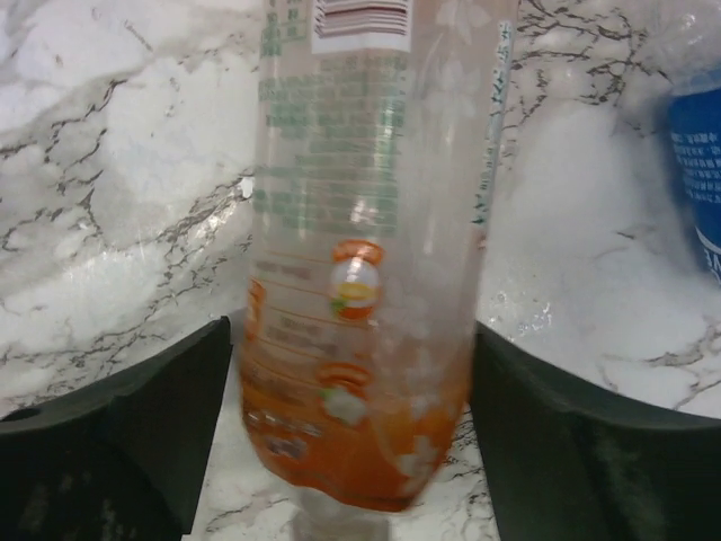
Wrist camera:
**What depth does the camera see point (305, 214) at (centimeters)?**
Depth: 9.7 cm.

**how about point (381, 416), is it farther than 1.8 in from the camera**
yes

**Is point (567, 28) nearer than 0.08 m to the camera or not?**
no

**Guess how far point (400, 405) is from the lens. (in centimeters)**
That's 9.5 cm.

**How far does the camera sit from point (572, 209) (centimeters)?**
Looks like 15.4 cm.

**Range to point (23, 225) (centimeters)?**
It's 14.5 cm away.

